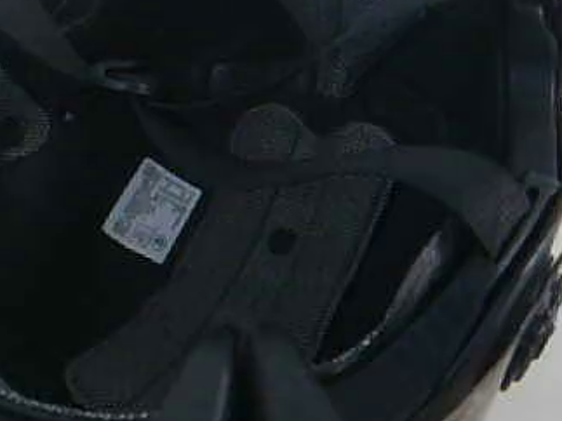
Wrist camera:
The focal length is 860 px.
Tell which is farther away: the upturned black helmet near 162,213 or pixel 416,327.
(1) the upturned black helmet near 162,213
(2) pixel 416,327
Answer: 1
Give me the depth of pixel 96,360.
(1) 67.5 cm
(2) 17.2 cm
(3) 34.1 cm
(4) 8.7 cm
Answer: 3
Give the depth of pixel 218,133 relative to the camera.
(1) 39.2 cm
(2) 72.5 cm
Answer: 1
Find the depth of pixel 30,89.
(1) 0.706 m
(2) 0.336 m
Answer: 2
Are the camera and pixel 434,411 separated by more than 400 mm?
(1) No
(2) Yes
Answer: 1
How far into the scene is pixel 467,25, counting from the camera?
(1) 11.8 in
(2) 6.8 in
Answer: 1
